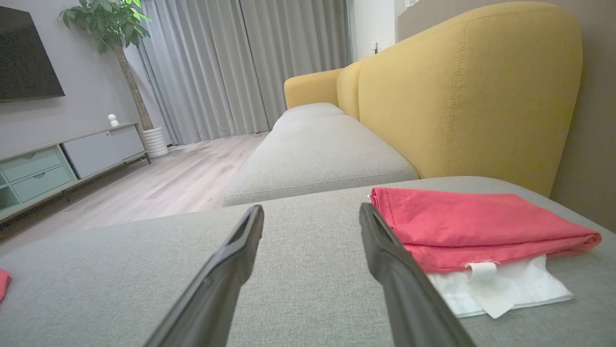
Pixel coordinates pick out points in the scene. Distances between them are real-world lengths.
Q: What's the length of the vector from the spot at (549, 59) to the spot at (399, 272)?
A: 25.9 inches
Q: What's the length of the vector from the spot at (549, 18) to the spot at (201, 110)?
A: 153.0 inches
Q: What's the length of the vector from the spot at (537, 280) to the spot at (293, 93)?
A: 110.2 inches
